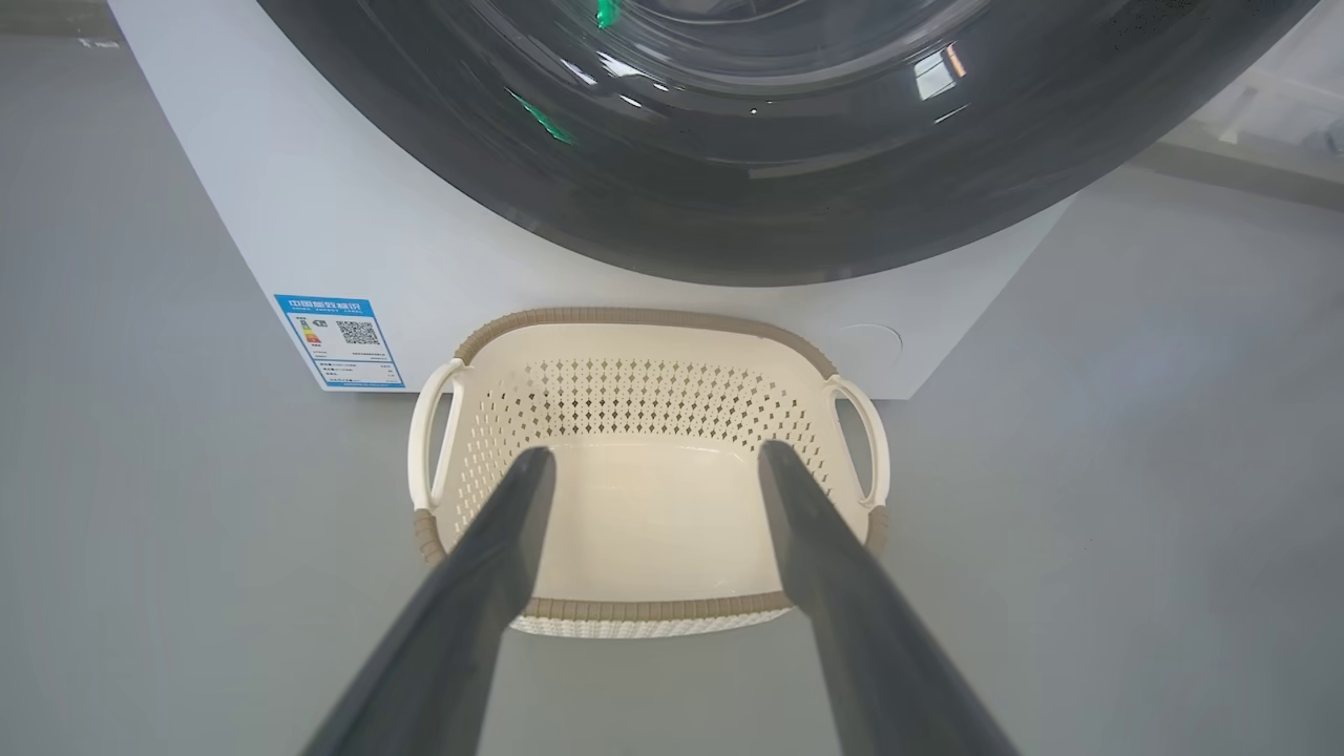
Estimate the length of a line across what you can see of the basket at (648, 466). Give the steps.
Real size ≈ 22.1 cm
Endpoints: (645, 636), (651, 310)
Size in pixels = √((651 − 645)² + (636 − 310)²) = 326 px
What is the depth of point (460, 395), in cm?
34.0
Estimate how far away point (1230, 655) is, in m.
0.391
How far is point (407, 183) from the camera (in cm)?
29.4
